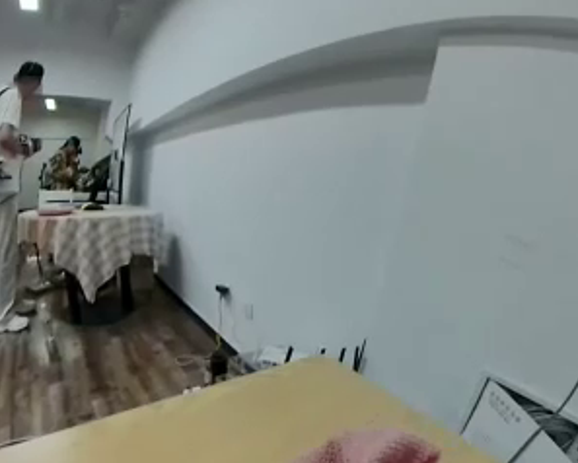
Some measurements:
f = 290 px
Determine whether the spot at [489, 150] or the spot at [378, 249] is closer to the camera.
=> The spot at [489, 150] is nearer the lens.
Distance of the spot at [312, 226] from the lens?
=> That's 114.4 cm.
Depth-wise, the spot at [380, 360] or the spot at [471, 335]: which comes first?
=> Pretty sure it's the spot at [471, 335].
So how far away from us is the spot at [205, 232] in this picture?
=> Close to 192.4 cm.
